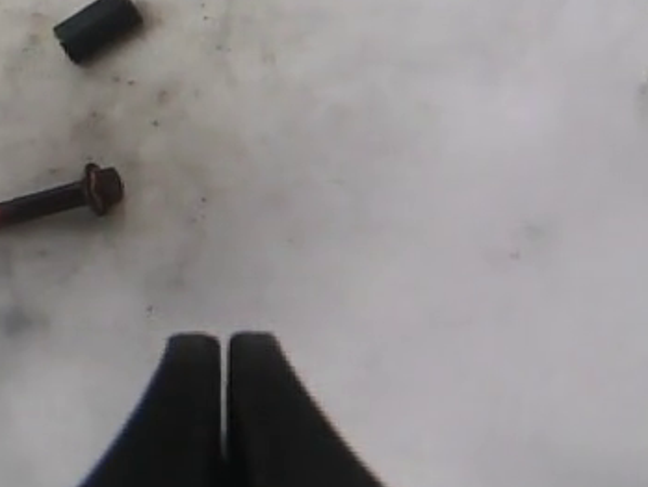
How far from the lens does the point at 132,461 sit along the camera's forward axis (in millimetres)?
85

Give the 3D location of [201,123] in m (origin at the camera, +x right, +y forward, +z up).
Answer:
(-0.047, 0.349, 0.046)

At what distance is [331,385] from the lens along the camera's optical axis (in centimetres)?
31.3

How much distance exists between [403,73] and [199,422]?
0.26 metres

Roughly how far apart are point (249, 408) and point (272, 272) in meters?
0.23

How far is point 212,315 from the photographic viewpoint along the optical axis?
0.33 meters

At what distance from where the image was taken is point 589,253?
0.31 m

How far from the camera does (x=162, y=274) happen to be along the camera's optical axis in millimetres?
334

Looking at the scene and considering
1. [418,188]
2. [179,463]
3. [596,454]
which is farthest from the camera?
[418,188]

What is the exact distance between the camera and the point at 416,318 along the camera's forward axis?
1.033ft

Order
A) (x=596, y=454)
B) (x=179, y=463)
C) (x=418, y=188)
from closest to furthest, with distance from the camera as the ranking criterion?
(x=179, y=463) < (x=596, y=454) < (x=418, y=188)

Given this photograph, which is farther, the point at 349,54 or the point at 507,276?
the point at 349,54

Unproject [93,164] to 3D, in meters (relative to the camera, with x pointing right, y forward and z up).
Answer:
(-0.087, 0.338, 0.029)

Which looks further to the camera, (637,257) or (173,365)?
(637,257)

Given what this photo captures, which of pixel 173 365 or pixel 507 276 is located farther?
pixel 507 276

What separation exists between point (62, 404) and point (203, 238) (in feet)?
0.25

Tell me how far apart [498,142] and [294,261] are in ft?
0.27

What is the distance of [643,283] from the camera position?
307mm

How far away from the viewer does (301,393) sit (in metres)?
0.10

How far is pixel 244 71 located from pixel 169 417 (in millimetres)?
273

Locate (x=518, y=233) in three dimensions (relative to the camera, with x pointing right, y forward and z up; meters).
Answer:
(0.065, 0.317, 0.004)

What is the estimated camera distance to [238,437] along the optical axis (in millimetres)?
96

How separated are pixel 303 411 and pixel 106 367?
244 millimetres
